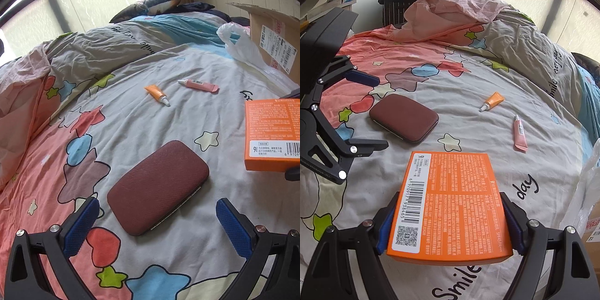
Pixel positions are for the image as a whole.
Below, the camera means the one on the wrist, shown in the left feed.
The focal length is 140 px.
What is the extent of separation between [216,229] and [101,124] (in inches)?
8.98

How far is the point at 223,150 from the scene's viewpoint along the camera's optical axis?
15.1 centimetres

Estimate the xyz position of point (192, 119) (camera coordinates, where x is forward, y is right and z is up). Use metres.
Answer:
(0.190, 0.059, 0.043)

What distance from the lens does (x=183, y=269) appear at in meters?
0.097

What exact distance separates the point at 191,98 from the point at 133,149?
125 mm

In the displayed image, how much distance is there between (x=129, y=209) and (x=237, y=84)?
0.906ft

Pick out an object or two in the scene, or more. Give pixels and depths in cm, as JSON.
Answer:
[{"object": "small orange tube", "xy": [157, 94], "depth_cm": 22.6}, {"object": "bed", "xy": [140, 129], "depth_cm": 20.3}, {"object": "dark red textured oblong case", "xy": [158, 187], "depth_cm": 13.5}]

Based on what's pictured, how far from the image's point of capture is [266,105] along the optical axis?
0.344ft

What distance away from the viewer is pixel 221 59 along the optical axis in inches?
11.37

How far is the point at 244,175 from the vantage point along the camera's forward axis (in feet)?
0.416

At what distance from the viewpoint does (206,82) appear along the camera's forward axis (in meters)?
0.231

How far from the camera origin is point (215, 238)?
0.344ft

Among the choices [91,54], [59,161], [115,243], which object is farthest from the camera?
[91,54]

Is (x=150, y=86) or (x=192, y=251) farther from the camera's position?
(x=150, y=86)

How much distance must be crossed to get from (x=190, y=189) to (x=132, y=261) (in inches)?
3.79

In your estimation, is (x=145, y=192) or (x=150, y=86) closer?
(x=145, y=192)

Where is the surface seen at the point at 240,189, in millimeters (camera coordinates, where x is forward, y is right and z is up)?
(121, 93, -40)

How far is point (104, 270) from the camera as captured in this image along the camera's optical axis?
0.108 meters
